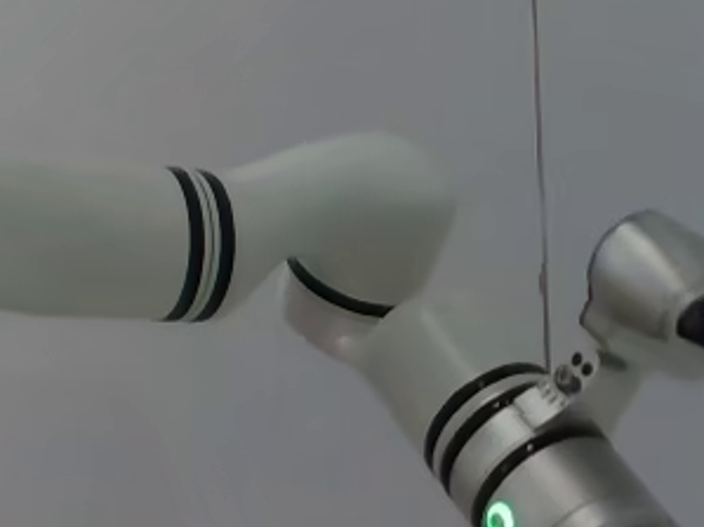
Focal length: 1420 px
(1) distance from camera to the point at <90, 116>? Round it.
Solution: The point at <90, 116> has a depth from the camera of 73 centimetres.
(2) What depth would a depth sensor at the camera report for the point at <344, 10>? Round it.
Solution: Relative to the camera, the point at <344, 10> sits at a depth of 72 centimetres.
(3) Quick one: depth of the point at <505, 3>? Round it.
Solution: In camera coordinates, the point at <505, 3> has a depth of 72 centimetres.
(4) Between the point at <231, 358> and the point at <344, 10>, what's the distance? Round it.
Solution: As the crow flies, the point at <231, 358> to the point at <344, 10> is 18 centimetres.
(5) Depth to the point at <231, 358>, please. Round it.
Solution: The camera is separated from the point at <231, 358> by 72 centimetres.
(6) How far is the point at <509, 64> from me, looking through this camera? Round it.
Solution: From the viewpoint of this photo, the point at <509, 64> is 72 centimetres away.
